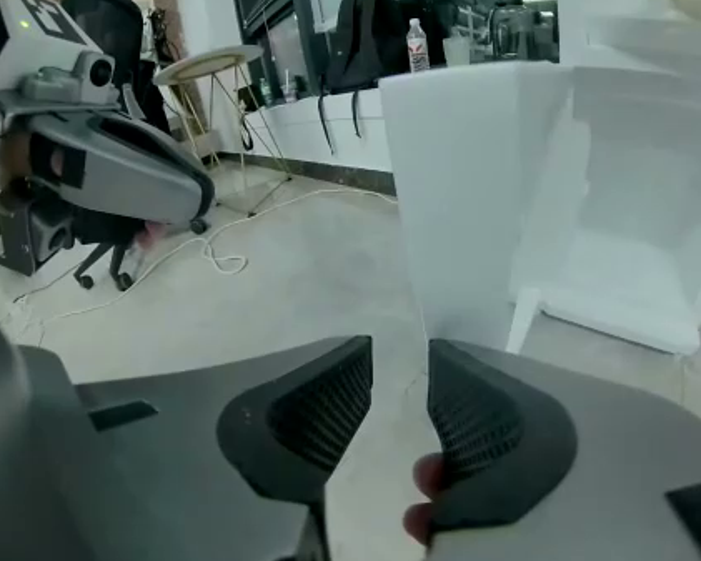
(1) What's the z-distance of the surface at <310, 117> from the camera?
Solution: 0.984 m
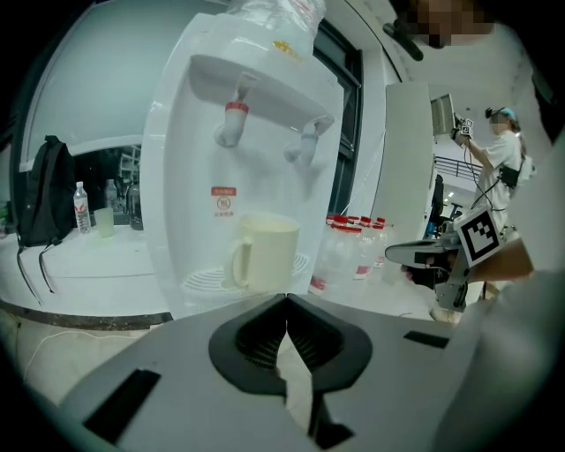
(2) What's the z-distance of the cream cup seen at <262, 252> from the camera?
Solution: 0.140 m
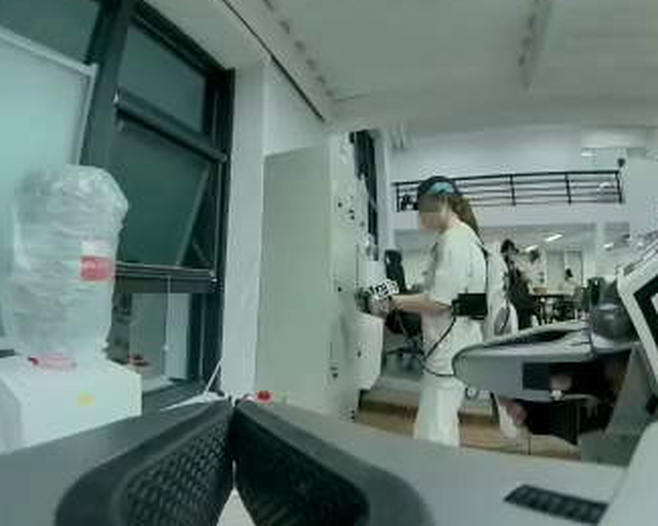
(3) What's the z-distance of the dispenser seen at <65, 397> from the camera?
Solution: 0.435 m
